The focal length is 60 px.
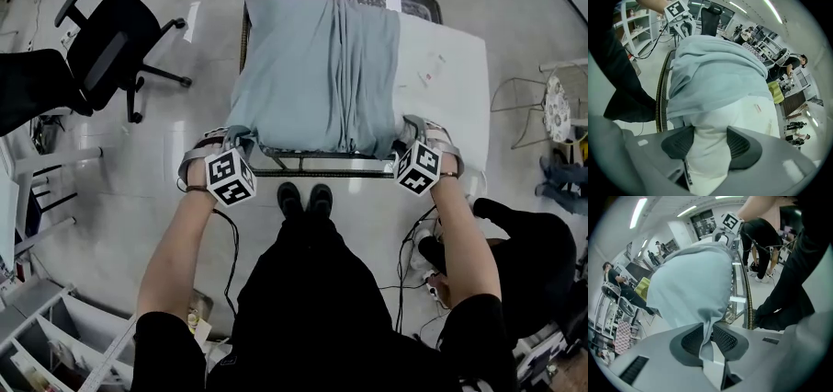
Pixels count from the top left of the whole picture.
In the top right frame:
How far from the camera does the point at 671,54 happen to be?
22.9 cm

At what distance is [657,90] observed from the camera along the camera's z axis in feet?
0.513

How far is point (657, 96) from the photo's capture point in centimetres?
15.2

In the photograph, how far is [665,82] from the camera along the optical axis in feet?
0.610

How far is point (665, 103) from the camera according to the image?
0.173m

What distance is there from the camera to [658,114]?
13.7 cm

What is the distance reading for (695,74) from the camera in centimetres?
10.3

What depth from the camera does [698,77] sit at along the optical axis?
0.340 feet
